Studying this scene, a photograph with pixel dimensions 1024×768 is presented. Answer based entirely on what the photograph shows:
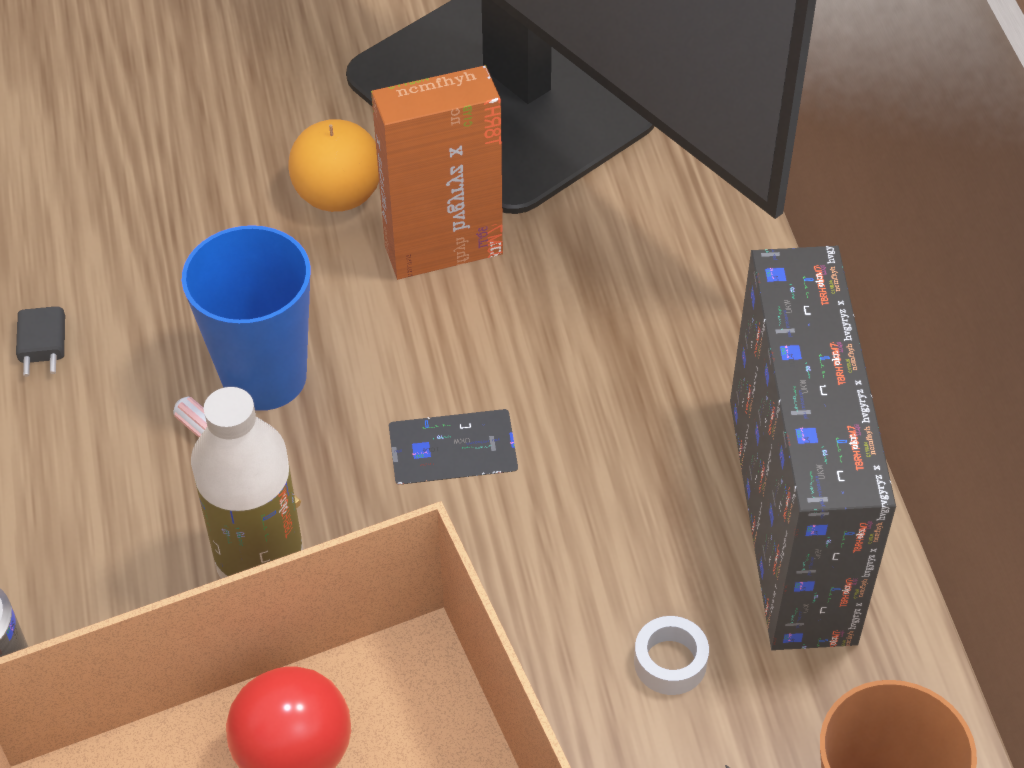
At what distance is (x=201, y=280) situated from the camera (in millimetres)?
1328

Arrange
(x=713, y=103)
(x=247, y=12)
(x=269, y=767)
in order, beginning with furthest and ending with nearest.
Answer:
(x=247, y=12), (x=713, y=103), (x=269, y=767)

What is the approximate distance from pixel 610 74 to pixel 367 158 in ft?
0.638

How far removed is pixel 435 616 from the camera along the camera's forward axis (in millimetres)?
1266

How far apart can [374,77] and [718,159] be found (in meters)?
0.344

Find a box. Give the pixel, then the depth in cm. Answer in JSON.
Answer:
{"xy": [440, 170], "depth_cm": 136.8}

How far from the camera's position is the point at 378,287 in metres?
1.442

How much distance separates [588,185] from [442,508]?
16.25 inches

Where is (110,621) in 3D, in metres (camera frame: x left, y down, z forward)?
(0.236, 0.139, 1.131)

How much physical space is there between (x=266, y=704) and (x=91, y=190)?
0.528 meters

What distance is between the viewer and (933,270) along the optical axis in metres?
1.587

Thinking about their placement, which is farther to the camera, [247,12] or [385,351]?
[247,12]

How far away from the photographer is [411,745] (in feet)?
3.968

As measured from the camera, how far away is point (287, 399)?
1.372 meters

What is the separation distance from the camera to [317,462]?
1.345m

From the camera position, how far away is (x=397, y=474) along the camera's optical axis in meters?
1.338

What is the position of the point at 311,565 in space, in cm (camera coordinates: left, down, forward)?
(12.2, 11.0, 116.8)

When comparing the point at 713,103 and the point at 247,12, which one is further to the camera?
the point at 247,12
